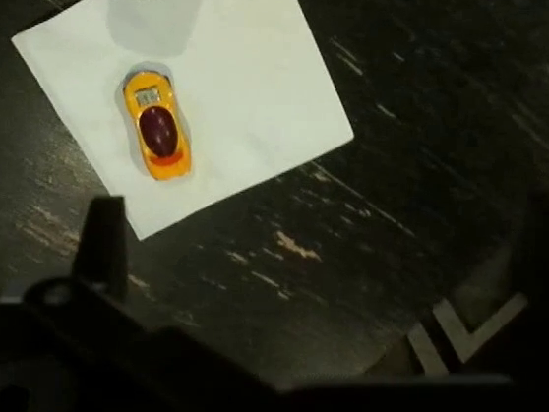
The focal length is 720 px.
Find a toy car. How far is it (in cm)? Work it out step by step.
Position in the image: (170, 167)
Edges: (142, 71), (172, 178)
Span in the image = √((172 − 142)² + (178 − 71)²) = 111 px
Real span ≈ 7.2 cm
Depth = focal length × real span / span in the image = 720 × 7.2 / 111 = 46.7 cm
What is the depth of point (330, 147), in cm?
48.4
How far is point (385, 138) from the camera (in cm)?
48.5
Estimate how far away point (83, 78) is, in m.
0.449
